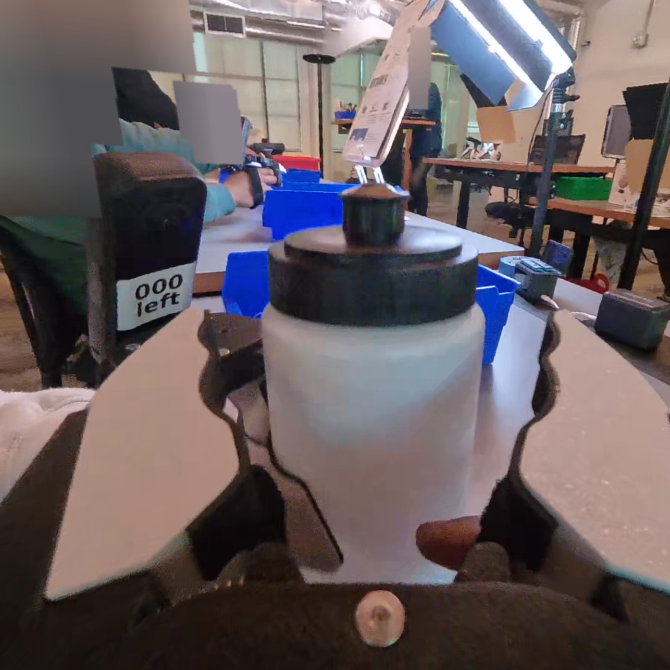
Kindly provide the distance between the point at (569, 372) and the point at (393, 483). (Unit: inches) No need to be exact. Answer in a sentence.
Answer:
A string stretched from the point at (569, 372) to the point at (393, 483) would measure 2 in.
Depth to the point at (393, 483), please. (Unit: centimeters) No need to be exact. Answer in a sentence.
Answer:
From the viewpoint of this photo, the point at (393, 483) is 12 cm away.
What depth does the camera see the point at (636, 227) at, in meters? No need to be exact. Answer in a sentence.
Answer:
The depth of the point at (636, 227) is 1.38 m.
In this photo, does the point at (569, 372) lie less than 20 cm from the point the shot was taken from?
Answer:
yes
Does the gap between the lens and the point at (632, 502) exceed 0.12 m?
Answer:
no
